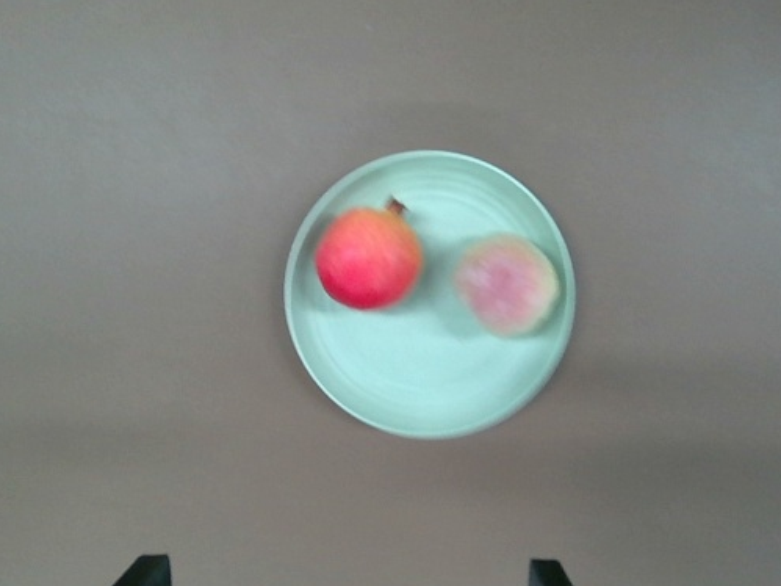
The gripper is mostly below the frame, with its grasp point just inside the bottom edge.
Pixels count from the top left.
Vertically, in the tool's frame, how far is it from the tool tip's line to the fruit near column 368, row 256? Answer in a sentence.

In the gripper frame, the fruit near column 368, row 256's up/down displacement from the approach line is 3.8 in up.

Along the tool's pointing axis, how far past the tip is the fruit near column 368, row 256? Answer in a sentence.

The forward distance from the fingertips along the gripper's axis to the fruit near column 368, row 256 is 10.8 in.

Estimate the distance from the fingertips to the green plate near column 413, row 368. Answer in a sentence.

Distance from the claw tips to the green plate is estimated at 13.6 in.

